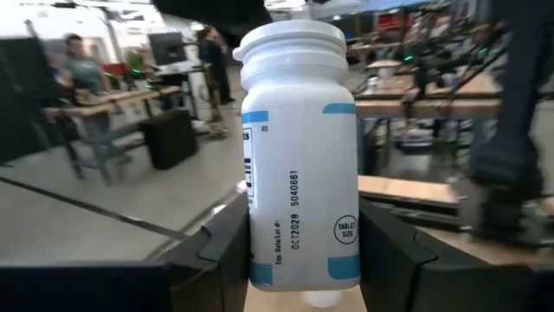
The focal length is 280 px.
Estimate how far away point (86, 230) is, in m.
2.316
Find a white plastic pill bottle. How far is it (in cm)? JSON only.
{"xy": [299, 113], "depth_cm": 8.2}
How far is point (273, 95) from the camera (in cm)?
8.3
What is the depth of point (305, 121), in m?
0.082
